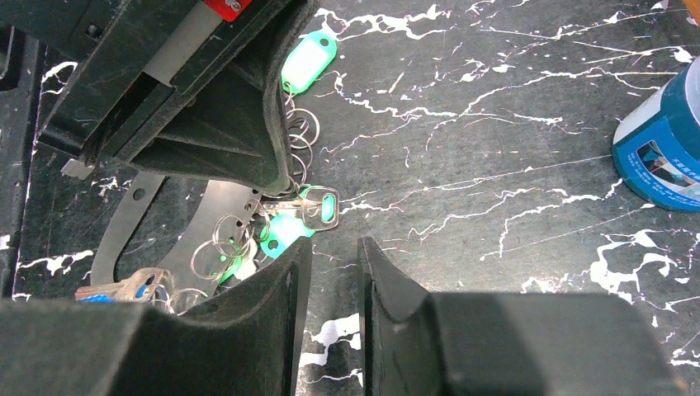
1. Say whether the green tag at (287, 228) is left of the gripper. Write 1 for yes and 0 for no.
1
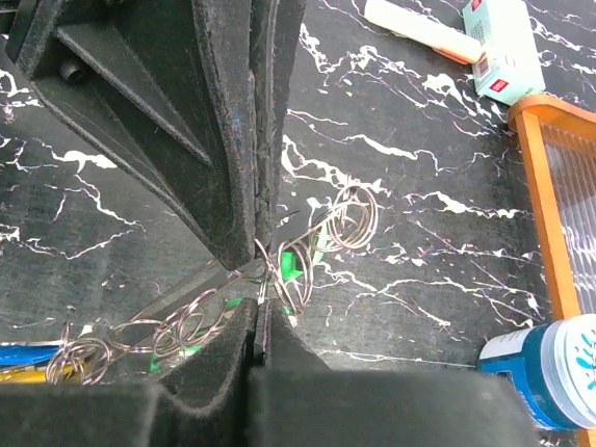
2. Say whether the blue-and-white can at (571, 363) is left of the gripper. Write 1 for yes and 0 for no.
0
